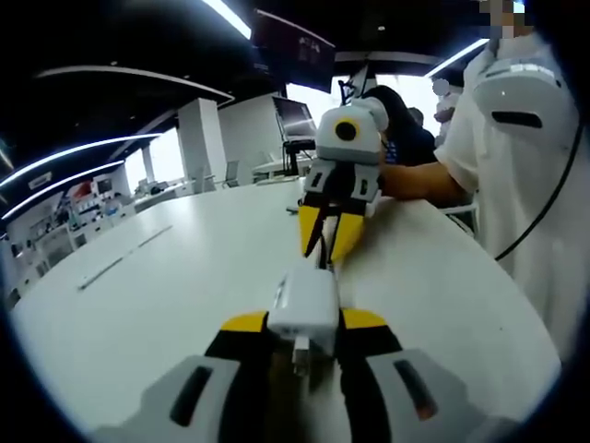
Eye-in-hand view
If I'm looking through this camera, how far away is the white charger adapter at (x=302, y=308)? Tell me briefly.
88mm.
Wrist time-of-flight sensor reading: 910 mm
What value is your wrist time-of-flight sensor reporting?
It reads 910 mm.
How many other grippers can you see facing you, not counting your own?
There is one other gripper facing you.
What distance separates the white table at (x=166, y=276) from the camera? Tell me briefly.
Depth: 196mm.
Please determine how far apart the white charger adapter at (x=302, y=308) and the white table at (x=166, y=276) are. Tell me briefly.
About 202mm.
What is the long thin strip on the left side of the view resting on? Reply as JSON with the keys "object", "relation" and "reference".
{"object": "long thin strip", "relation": "on", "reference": "white table"}
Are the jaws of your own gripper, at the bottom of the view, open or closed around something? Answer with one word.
Closed
